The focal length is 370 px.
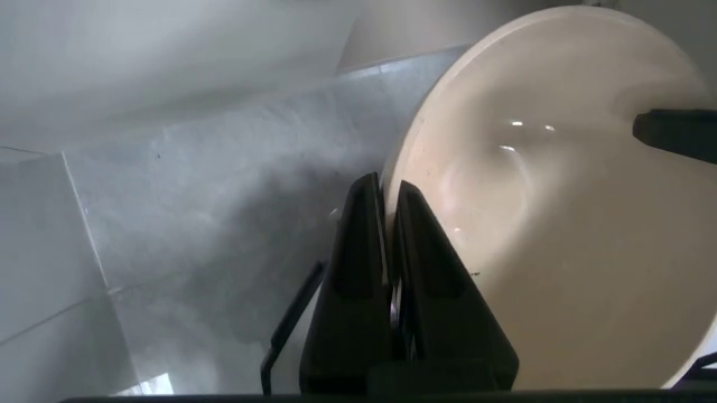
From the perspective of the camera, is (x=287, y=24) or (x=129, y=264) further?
(x=129, y=264)

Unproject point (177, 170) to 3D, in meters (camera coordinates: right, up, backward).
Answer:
(-0.291, 0.056, -0.591)

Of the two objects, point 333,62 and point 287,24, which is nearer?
point 287,24

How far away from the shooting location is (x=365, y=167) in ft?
2.193

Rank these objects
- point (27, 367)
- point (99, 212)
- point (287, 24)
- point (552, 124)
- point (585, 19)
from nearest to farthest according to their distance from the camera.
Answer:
point (585, 19), point (552, 124), point (287, 24), point (27, 367), point (99, 212)

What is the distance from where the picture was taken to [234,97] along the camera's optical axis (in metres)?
0.477

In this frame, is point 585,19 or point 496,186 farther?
point 496,186

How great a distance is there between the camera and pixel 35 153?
46.7 cm

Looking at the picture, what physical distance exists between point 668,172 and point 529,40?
0.084m

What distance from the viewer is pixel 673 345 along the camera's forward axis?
13.6 centimetres

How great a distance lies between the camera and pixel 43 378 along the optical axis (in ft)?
1.410

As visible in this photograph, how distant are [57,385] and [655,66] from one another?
25.07 inches

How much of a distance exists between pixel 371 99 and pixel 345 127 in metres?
0.070

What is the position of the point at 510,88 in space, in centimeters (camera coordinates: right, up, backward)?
(6.0, 4.6, -14.3)

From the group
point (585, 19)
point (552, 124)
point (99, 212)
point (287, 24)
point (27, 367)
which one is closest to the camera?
point (585, 19)

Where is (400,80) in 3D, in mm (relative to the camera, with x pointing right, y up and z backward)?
(80, 229, -667)

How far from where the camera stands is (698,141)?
129 mm

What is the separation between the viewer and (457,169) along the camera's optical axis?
6.28 inches

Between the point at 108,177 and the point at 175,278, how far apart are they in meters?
0.191

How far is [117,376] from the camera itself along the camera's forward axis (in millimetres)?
573

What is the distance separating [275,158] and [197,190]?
0.450ft

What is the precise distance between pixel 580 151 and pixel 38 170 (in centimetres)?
64.0

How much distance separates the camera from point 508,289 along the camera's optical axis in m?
0.168
